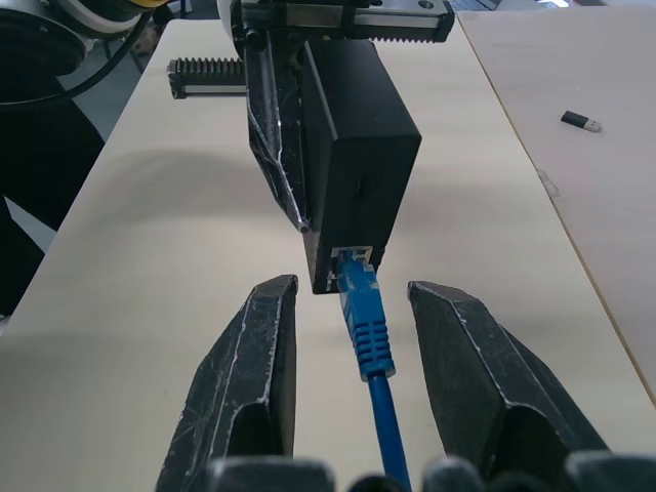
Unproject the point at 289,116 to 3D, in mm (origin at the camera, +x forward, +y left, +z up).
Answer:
(110, 9, 35)

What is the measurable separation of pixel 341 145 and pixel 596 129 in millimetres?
387

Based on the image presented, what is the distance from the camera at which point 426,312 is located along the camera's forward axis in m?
0.09

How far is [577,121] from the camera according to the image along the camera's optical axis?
1.233 feet

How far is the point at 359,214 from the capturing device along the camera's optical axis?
0.10m

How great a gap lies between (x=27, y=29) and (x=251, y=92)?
0.21m

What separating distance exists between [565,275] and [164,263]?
26.9 centimetres

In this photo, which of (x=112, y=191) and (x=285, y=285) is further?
(x=112, y=191)

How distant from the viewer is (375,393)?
88 mm

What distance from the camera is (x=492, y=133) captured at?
36.9 centimetres

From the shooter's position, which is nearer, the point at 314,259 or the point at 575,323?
the point at 314,259

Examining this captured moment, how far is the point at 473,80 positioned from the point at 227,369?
1.473ft

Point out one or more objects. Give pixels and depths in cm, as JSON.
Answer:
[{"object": "tiny black chip", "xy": [581, 123], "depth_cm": 37.5}]

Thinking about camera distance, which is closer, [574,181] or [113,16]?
[113,16]

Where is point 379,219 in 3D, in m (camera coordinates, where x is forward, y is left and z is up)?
(0.104, -0.015, 0.007)

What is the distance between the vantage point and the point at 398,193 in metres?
0.10

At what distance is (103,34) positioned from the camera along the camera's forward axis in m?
0.25

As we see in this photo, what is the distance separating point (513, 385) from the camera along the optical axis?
6.1 cm
